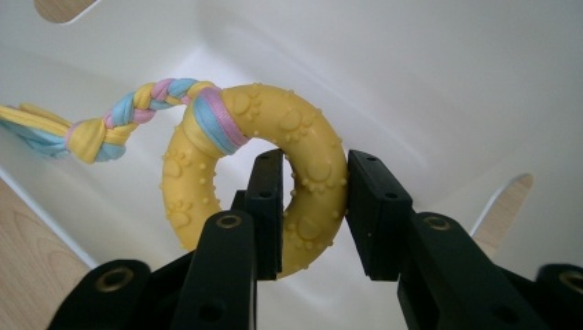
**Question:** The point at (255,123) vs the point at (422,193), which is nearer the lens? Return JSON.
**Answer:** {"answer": "point at (255,123)"}

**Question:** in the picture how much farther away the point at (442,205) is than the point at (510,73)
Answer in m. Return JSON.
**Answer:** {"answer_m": 0.078}

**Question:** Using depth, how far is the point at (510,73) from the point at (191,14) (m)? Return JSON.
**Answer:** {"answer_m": 0.231}

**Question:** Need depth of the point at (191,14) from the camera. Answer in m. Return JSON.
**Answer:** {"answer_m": 0.247}

